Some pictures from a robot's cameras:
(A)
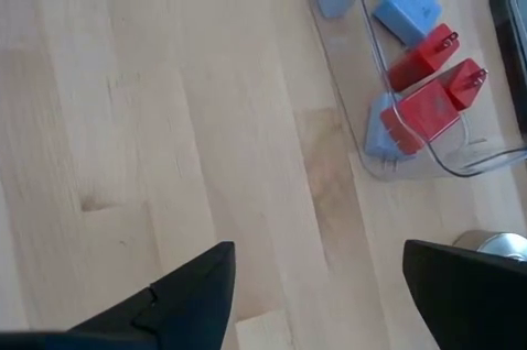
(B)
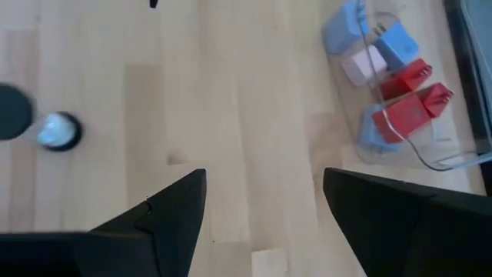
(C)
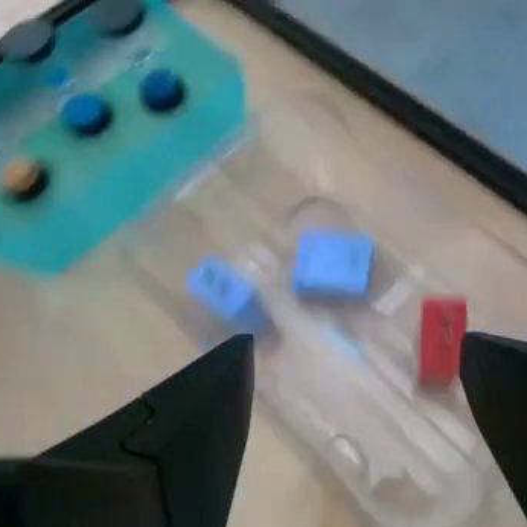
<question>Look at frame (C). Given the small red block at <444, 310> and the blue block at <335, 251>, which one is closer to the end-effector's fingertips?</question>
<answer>The small red block.</answer>
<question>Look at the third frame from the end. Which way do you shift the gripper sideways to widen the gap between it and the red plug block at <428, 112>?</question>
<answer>Left.</answer>
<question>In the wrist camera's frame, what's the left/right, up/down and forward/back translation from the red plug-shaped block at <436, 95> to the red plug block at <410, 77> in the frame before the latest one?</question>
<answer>3.5cm left; 2.4cm up; 0.2cm back.</answer>
